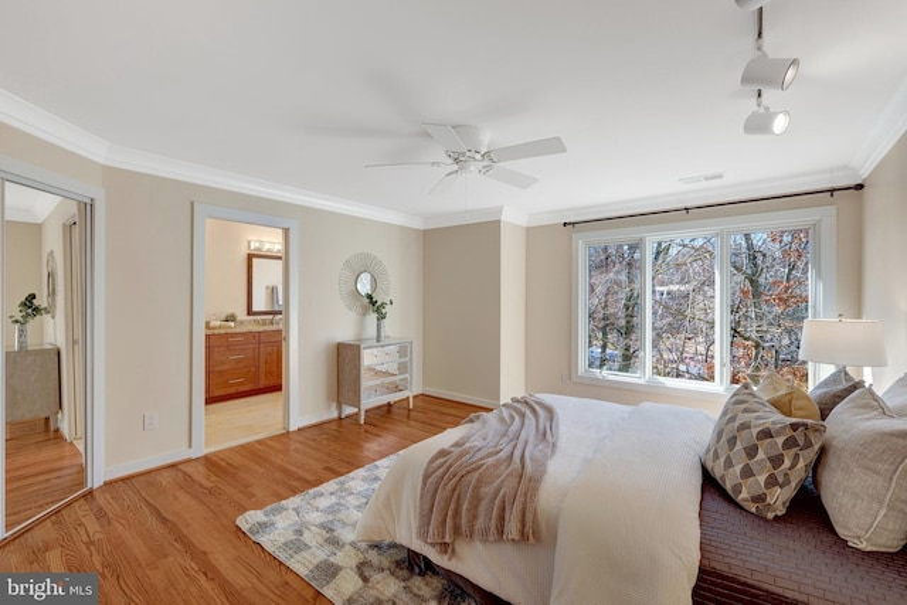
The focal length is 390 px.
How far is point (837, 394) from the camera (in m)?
1.84
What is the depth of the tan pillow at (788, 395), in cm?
167.0
